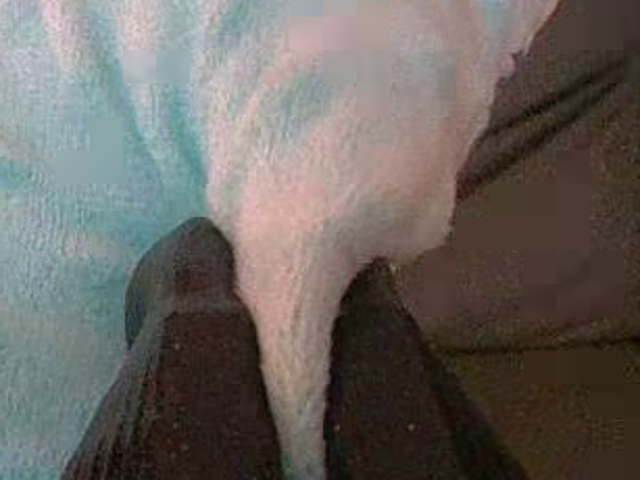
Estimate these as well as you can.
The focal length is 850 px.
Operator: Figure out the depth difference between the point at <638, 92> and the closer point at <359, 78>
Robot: 20.2 in.
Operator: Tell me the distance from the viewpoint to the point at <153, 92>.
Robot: 4.3 in.
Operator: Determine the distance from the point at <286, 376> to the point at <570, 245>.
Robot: 23.2 in.
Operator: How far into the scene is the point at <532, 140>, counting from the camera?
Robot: 24.1 in.
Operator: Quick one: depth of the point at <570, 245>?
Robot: 24.9 in.
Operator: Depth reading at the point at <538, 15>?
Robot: 6.1 in.
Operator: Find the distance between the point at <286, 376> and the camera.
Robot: 2.8 in.
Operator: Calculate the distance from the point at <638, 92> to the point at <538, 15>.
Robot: 19.1 in.
